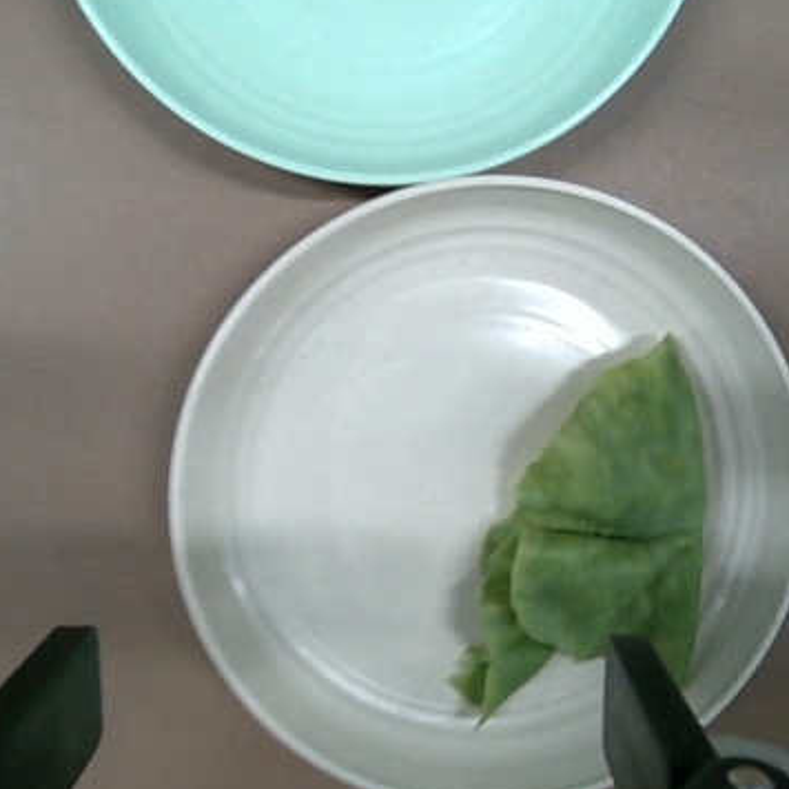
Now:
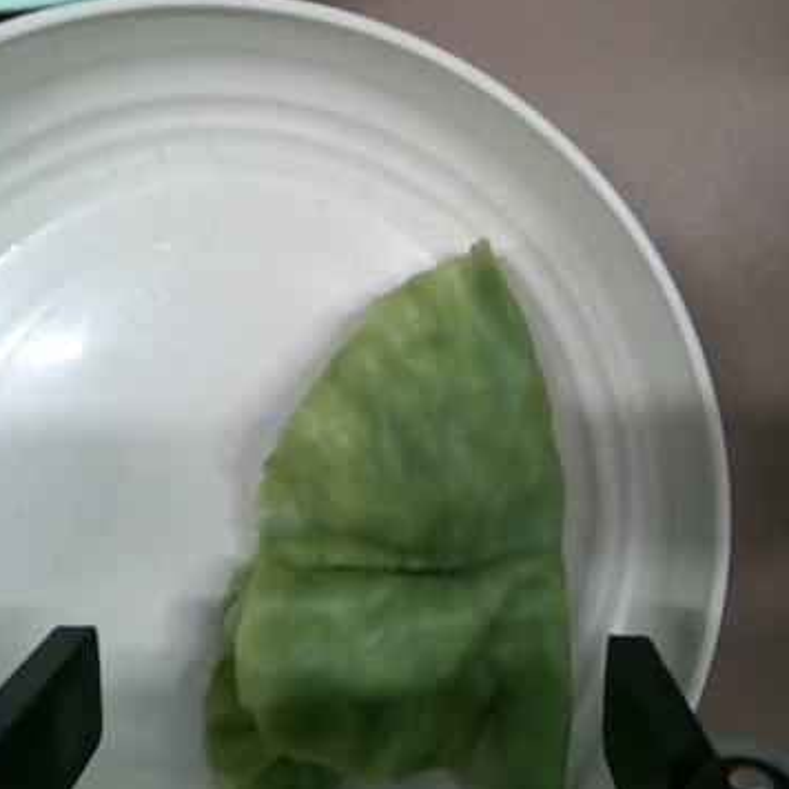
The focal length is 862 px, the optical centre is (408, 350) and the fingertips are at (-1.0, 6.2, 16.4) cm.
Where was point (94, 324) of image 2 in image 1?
[415, 366]
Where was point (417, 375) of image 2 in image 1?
[624, 419]
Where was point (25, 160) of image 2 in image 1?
[381, 261]
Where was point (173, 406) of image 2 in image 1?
[462, 421]
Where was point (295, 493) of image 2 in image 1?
[543, 484]
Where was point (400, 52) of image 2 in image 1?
[632, 218]
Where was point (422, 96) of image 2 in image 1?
[640, 241]
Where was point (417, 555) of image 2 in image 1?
[609, 526]
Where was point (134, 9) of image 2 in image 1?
[473, 187]
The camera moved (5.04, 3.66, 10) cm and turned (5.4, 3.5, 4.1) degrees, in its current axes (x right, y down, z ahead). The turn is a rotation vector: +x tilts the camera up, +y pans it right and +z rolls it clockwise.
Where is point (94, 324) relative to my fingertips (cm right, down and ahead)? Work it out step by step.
In image 1: (415, 366)
Lens distortion: small
Without the rotation = (415, 366) rotated by (-5.4, -3.5, -4.1) degrees = (366, 449)
Parallax in x = 366 − 94 = 272 px
Pixels from centre = 366 − 408 = -42 px
Depth = (focal length × move right − pixels from centre × move ahead) / parallax = (862 × 5.04 − (-42) × 10) / 272 = (4344.48 − (-420)) / 272 = 4764.48 / 272 = 17.5 cm
Right of the camera = (x − centre x) × depth / focal length = (94 − 408) × 17.5 / 862 = -6.4 cm
Down from the camera = (y − centre y) × depth / focal length = (324 − 350) × 17.5 / 862 = -0.5 cm
From the fingertips = (right, down, depth) − fingertips = (-6.4, -0.5, 17.5) − (-1.0, 6.2, 16.4) = (-5.4, -6.7, 1.1) cm
Would closing now pinch that exact spot? no
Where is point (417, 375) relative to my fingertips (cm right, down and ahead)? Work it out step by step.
In image 1: (624, 419)
Lens distortion: small
Without the rotation = (624, 419) rotated by (-5.4, -3.5, -4.1) degrees = (578, 486)
Parallax in x = 578 − 417 = 161 px
Pixels from centre = 578 − 408 = 170 px
Depth = (focal length × move right − pixels from centre × move ahead) / parallax = (862 × 5.04 − 170 × 10) / 161 = (4344.48 − 1700) / 161 = 2644.48 / 161 = 16.4 cm
Right of the camera = (x − centre x) × depth / focal length = (417 − 408) × 16.4 / 862 = 0.2 cm
Down from the camera = (y − centre y) × depth / focal length = (375 − 350) × 16.4 / 862 = 0.5 cm
From the fingertips = (right, down, depth) − fingertips = (0.2, 0.5, 16.4) − (-1.0, 6.2, 16.4) = (1.2, -5.7, 0.0) cm
Would closing now pinch that exact spot? no
